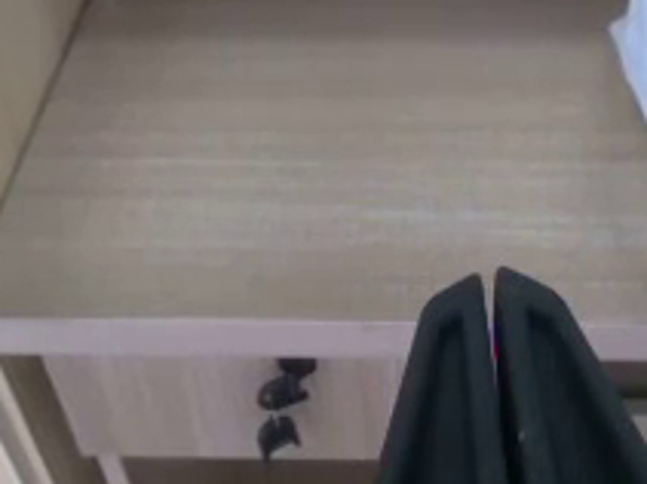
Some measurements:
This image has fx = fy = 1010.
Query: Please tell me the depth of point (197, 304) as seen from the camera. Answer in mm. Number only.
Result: 491
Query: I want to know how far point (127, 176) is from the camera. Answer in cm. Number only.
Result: 56
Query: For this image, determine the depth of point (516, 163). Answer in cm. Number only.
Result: 56
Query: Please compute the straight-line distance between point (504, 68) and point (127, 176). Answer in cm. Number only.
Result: 23
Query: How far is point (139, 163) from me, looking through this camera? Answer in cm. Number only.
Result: 57
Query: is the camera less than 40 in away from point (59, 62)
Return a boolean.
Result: True
